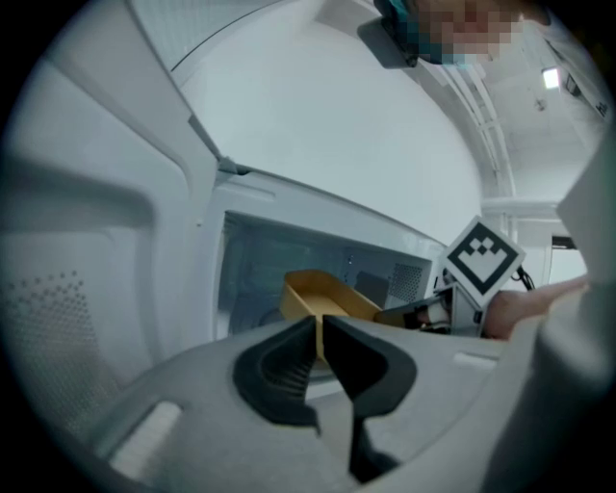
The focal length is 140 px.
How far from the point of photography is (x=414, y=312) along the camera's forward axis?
13.1 centimetres

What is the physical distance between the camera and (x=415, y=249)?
19.2cm

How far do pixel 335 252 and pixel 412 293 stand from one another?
25.5 cm

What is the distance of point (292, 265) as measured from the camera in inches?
16.04

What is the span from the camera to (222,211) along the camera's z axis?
0.106m

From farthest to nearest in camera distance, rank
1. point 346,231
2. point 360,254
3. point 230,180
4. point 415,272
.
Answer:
point 360,254 > point 415,272 > point 346,231 > point 230,180

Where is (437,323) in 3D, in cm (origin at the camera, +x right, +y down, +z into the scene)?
(13.0, 7.9, 11.1)

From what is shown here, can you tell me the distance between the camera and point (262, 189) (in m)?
0.114

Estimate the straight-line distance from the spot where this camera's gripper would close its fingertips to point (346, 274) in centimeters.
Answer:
35.3

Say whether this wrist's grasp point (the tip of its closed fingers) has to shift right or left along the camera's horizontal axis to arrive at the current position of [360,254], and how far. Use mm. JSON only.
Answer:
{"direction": "right", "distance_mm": 136}

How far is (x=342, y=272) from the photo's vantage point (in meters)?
0.459

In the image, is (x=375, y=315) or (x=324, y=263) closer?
(x=375, y=315)

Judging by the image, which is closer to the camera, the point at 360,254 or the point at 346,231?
the point at 346,231

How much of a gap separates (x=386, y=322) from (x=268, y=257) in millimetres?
313

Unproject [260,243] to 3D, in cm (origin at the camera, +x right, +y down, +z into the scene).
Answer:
(-13.4, -0.8, 37.1)

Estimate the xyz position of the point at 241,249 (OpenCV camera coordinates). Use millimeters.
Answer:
(-179, 10, 350)

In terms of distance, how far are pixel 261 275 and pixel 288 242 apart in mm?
118

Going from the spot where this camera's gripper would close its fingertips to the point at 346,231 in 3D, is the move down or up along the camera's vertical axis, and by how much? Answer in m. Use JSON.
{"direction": "up", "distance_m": 0.068}

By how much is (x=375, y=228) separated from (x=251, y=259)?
0.313 m

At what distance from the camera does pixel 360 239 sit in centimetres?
15.4

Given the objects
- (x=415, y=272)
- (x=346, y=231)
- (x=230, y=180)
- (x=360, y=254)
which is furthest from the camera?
(x=360, y=254)

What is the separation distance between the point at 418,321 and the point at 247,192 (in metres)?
0.210

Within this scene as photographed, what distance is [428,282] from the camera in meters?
0.220

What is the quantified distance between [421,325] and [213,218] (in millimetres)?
226

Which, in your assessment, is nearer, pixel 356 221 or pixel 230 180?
pixel 230 180

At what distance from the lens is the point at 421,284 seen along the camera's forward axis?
232 millimetres

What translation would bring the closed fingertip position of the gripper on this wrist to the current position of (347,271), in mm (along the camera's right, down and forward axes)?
(108, 25, 334)
